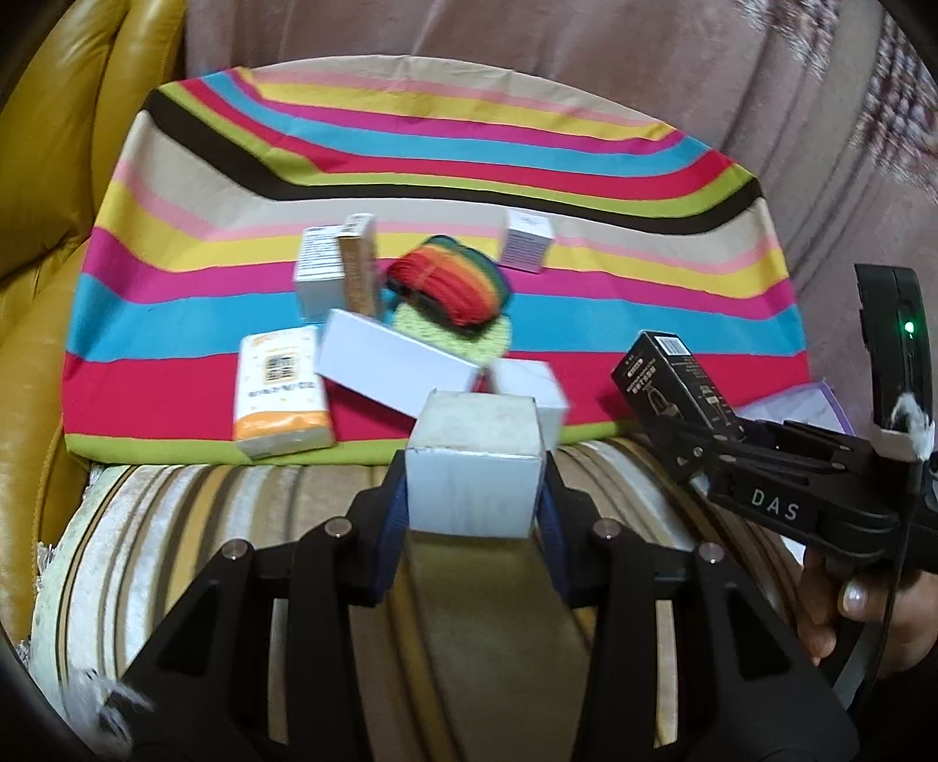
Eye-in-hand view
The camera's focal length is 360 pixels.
Prompt: what is distance of the striped cloth @ (235, 160) to the camera
Give it in meters. Roughly is fine. Just the number.
Response: 0.29

Prompt: How wide is the white cube box @ (473, 459) where the fingers would close on it, in meters? Roughly is fine. Just the number.
Response: 0.04

Prompt: Tell me the distance from the camera to the black box @ (659, 377). Give it in meters. Roughly is fine. Just the number.
Response: 0.18

